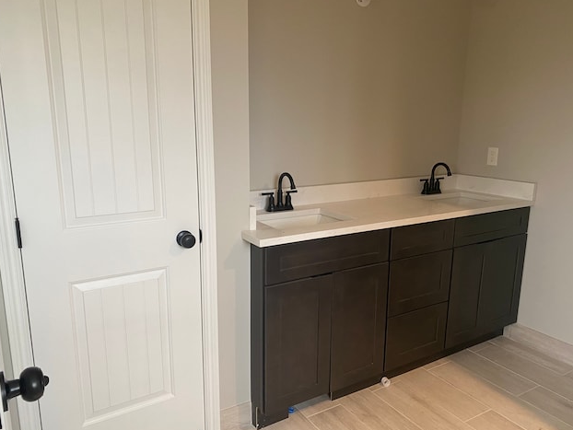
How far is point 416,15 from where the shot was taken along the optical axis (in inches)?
110

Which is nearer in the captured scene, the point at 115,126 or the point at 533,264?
the point at 115,126

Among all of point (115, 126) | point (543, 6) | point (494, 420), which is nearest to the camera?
point (115, 126)

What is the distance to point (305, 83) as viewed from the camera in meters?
2.47

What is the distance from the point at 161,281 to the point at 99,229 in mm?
322

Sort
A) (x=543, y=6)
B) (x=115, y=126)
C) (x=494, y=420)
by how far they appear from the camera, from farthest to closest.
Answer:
(x=543, y=6)
(x=494, y=420)
(x=115, y=126)

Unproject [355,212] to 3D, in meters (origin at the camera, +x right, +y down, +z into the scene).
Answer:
(0.37, -0.02, 2.44)

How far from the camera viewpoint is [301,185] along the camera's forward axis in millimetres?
2575

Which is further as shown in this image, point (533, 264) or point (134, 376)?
point (533, 264)

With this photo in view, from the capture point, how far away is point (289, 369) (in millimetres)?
2083

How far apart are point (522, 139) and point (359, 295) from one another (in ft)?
5.00

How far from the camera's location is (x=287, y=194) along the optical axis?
2.45m

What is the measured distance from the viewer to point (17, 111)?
4.62ft

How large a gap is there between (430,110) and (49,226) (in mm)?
2423

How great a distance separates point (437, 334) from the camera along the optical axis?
2.60 meters

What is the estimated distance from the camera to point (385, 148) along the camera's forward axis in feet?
9.44

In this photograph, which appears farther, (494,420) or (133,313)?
(494,420)

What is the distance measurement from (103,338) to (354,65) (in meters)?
1.95

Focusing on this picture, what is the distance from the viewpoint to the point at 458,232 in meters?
2.54

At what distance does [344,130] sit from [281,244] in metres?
1.04

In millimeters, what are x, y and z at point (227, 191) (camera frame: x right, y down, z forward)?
(-254, -102, 1921)

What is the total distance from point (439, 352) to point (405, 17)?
6.69 ft

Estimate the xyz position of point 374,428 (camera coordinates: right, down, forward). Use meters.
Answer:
(0.42, 1.01, 2.13)
